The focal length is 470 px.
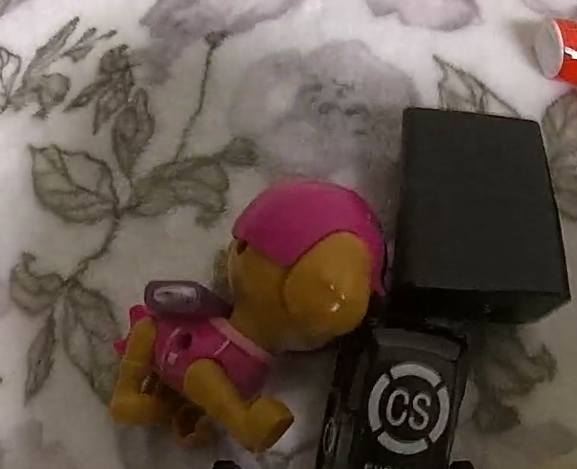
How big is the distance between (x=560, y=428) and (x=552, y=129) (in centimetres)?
9.6

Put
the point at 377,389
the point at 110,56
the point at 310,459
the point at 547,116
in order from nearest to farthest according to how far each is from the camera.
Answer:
the point at 377,389 < the point at 310,459 < the point at 547,116 < the point at 110,56

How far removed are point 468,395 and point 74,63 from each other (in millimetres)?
197

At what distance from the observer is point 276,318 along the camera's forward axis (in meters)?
0.099

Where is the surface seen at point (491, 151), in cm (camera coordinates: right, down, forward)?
(4.9, -2.3, 10.8)

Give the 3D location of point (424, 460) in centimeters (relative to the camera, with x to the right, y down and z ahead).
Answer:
(2.8, 4.6, 8.7)

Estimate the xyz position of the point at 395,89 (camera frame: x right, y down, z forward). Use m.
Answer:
(0.034, -0.050, 0.149)

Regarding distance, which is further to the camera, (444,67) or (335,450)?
(444,67)

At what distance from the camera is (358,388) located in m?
0.094

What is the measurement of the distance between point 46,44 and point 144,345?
6.60 inches

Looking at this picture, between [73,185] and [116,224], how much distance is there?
0.092 ft

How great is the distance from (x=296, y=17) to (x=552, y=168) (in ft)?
0.349

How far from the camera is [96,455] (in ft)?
0.401

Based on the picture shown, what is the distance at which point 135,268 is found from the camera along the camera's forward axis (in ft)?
0.462

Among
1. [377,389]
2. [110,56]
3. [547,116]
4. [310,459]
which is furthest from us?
[110,56]

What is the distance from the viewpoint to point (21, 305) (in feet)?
0.474

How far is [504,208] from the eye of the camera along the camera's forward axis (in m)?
0.102

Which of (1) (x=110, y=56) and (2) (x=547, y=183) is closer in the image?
(2) (x=547, y=183)

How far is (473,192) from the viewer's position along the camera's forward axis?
0.342ft

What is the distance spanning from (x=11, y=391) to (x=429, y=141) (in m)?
0.149

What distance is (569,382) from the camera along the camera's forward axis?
0.357ft

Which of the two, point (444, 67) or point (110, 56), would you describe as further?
point (110, 56)

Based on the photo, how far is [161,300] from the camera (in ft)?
0.358
